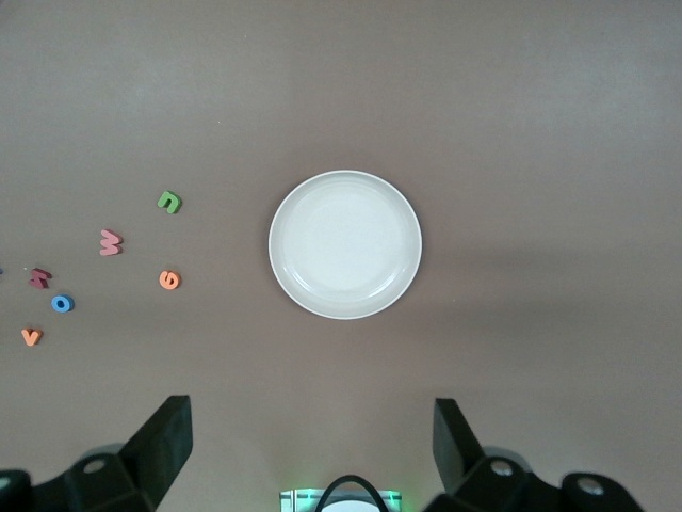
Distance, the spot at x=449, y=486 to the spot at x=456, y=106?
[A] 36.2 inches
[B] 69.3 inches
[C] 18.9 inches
C
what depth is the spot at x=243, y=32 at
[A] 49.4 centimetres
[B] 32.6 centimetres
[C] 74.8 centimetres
A
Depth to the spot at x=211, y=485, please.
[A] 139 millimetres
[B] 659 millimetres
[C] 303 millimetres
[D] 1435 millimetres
B
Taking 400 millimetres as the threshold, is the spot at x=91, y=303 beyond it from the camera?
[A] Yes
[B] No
A
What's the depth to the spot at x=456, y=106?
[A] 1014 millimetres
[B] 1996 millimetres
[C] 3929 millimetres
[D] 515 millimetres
D
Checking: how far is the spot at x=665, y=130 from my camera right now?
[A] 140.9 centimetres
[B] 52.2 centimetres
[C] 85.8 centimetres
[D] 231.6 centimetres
B
